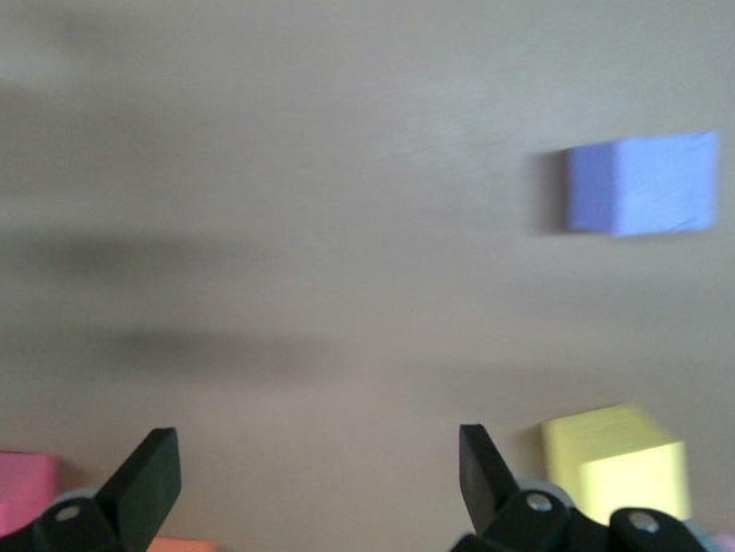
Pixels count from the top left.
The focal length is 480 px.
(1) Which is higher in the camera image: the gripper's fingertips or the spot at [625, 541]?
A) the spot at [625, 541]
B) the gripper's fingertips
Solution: B) the gripper's fingertips
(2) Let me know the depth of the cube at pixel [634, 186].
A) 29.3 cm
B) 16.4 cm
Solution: A) 29.3 cm
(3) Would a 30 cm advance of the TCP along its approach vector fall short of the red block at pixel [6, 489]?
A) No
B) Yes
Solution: A) No
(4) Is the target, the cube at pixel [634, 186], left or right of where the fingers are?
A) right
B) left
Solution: A) right
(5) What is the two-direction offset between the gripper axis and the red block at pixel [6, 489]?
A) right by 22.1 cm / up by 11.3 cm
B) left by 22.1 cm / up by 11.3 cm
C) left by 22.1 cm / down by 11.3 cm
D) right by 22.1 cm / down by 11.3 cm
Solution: C) left by 22.1 cm / down by 11.3 cm
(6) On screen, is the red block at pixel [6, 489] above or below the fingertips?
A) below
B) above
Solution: A) below
